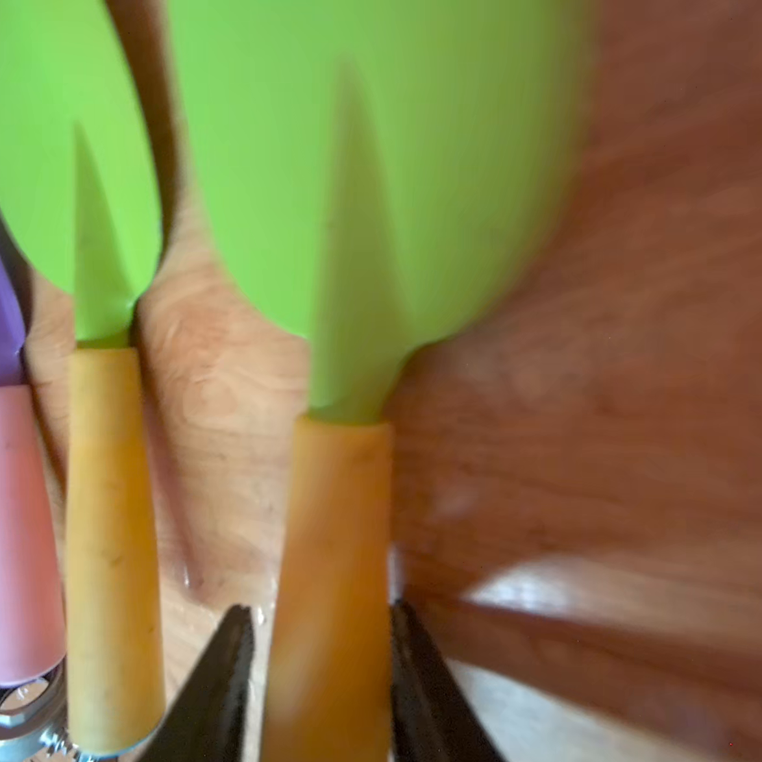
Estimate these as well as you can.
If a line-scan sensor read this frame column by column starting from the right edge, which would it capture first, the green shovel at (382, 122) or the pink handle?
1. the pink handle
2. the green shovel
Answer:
2. the green shovel
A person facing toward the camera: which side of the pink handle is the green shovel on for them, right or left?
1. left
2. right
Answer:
1. left
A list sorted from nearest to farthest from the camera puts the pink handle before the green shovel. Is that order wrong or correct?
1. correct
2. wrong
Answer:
2. wrong
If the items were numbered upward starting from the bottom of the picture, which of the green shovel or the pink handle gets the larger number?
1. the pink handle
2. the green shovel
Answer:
2. the green shovel
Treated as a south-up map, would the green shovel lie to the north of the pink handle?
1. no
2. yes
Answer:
1. no
